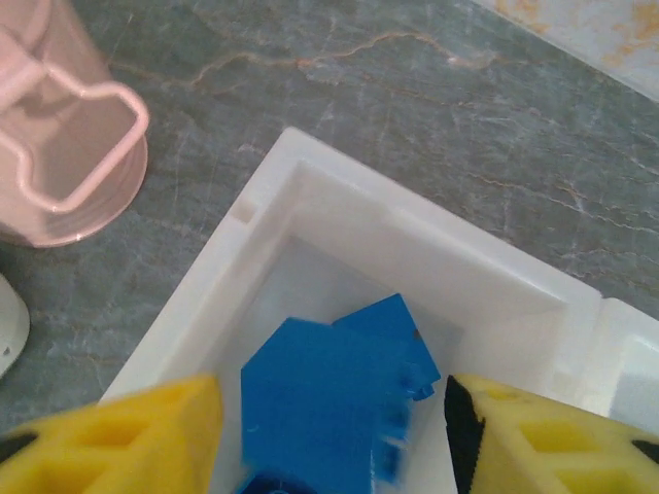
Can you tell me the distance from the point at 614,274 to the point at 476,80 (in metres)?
0.14

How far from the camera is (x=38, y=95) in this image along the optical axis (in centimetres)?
12.4

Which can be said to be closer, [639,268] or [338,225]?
[338,225]

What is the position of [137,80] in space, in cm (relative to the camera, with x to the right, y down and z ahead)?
(-10.5, -9.4, 22.6)

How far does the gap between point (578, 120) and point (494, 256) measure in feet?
0.59

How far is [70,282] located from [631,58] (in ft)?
1.21

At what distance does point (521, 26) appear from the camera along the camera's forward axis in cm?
27.4

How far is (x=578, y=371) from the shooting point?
0.403 feet

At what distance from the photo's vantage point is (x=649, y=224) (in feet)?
0.77

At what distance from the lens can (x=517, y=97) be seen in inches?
9.94

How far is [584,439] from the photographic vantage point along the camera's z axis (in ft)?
0.22

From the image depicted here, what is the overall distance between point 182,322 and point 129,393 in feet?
0.07

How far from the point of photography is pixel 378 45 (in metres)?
0.25

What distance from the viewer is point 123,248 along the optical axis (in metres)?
0.20

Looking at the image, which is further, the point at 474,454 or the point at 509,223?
the point at 509,223

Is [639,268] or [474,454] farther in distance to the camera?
[639,268]

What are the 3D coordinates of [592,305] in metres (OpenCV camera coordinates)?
(0.087, 0.018, 0.130)
